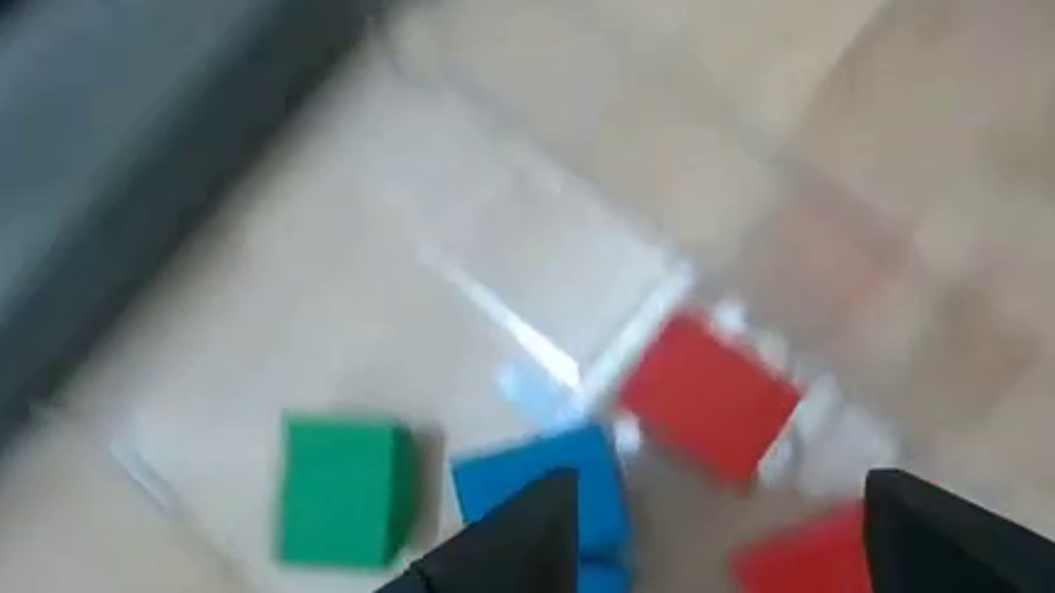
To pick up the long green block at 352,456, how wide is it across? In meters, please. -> About 0.032 m, judging by the image.
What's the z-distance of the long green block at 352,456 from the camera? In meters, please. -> About 0.194 m from the camera.
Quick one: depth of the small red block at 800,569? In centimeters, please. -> The small red block at 800,569 sits about 18.0 cm away.
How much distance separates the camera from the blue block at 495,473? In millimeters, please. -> Estimated at 191 mm.
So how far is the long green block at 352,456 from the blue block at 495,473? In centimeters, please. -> The distance is about 3.6 cm.
